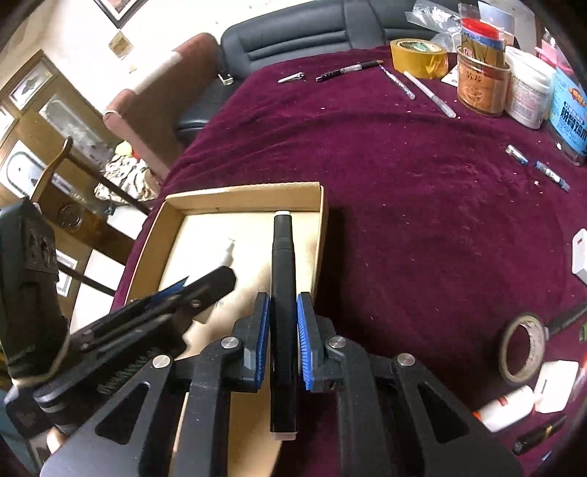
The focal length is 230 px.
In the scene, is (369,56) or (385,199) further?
(369,56)

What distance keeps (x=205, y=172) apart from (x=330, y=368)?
30.7 cm

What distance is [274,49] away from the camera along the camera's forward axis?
955mm

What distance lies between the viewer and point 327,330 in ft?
0.281

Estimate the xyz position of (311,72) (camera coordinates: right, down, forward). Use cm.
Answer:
(5.9, -32.9, 35.0)

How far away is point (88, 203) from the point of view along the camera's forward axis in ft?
6.383

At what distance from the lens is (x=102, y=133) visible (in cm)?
204.6

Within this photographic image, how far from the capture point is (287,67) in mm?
402

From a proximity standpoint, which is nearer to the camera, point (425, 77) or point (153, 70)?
point (425, 77)

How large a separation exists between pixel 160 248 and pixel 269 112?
0.261 metres

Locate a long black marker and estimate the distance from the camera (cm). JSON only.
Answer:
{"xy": [283, 279], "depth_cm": 12.4}

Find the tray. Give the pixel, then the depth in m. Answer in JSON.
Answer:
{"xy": [243, 192], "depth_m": 0.210}

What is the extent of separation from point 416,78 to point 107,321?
48.7cm

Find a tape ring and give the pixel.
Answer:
(521, 347)

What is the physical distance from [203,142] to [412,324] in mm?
383

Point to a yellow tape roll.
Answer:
[418,56]

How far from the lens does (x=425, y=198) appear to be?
174 millimetres

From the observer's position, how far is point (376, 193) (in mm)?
196

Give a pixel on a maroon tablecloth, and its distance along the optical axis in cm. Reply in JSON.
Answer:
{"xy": [421, 184], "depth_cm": 18.1}

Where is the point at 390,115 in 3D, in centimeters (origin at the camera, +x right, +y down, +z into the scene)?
(13.7, -15.9, 23.0)

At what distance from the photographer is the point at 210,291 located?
128 mm

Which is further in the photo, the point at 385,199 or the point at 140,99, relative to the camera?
the point at 140,99
